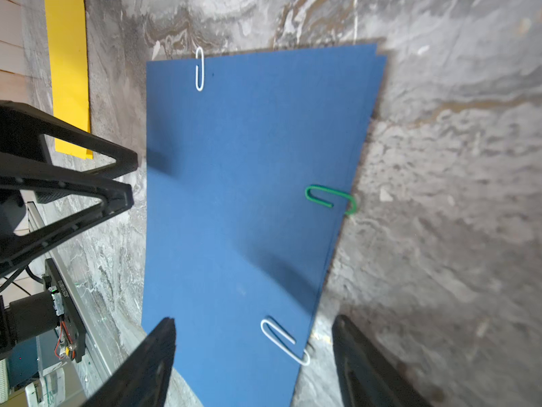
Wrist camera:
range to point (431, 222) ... 0.079 m
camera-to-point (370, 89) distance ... 0.084 m
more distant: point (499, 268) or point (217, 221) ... point (217, 221)
